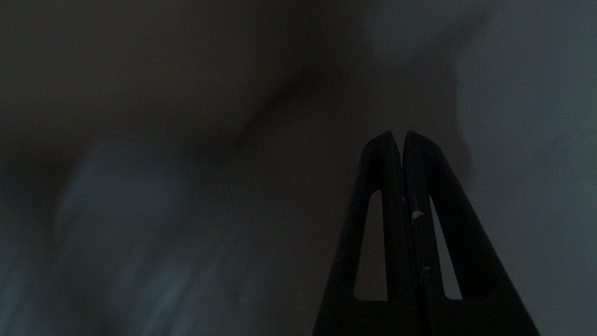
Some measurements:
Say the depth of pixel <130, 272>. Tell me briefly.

I'd say 25.0 centimeters.

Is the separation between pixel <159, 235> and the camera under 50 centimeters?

Yes.

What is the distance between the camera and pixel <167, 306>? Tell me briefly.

It's roughly 24.5 centimeters from the lens.

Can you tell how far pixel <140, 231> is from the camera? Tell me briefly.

It's about 24.8 centimeters away.

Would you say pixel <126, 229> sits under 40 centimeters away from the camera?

Yes.

